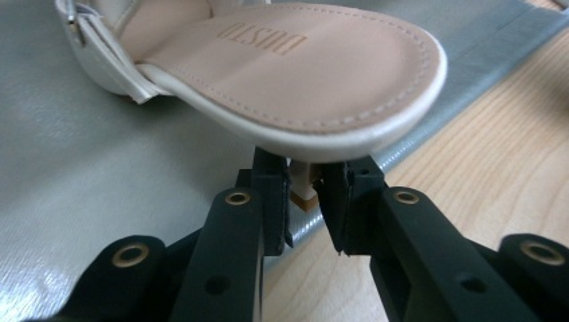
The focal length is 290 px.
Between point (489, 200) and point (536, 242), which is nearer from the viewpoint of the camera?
point (536, 242)

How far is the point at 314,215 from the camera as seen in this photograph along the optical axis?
0.403ft

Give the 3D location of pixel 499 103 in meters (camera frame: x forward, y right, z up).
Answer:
(0.177, 0.132, 0.035)

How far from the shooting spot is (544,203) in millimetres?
154

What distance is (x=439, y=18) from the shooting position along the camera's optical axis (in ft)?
0.660

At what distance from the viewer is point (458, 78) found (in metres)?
0.179

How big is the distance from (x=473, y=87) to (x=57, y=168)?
22.7 cm

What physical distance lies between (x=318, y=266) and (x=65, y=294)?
104 millimetres

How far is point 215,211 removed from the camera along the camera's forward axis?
7.3 centimetres

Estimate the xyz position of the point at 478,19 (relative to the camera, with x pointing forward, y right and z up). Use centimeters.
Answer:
(20.4, 13.7, 10.0)

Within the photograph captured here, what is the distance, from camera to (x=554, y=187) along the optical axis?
0.519 feet

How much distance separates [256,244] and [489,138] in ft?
0.540

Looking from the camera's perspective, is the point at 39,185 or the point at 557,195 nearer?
the point at 39,185

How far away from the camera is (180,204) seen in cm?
11.8

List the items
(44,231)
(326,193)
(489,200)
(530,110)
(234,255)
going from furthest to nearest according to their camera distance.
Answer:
(530,110) → (489,200) → (44,231) → (326,193) → (234,255)

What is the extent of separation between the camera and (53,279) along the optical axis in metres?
0.117

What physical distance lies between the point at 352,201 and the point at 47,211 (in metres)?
0.132
